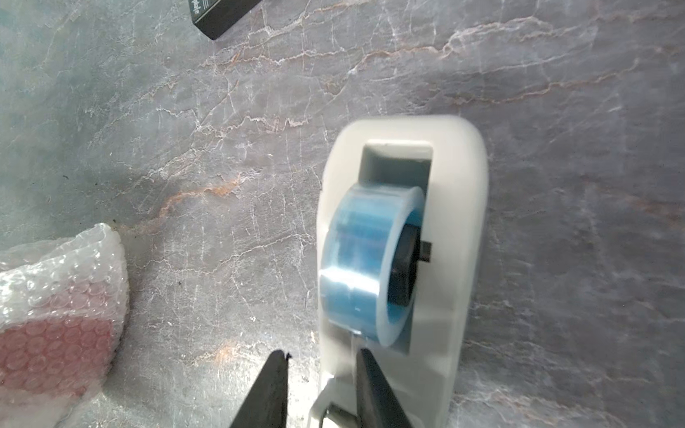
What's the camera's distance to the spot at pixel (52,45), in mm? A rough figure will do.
327 millimeters
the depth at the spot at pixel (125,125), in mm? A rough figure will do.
242 millimeters
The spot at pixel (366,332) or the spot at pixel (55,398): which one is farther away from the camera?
the spot at pixel (55,398)
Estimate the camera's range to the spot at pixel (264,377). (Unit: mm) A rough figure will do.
78 millimeters
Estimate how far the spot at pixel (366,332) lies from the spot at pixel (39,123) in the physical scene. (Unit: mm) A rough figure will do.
474 millimeters
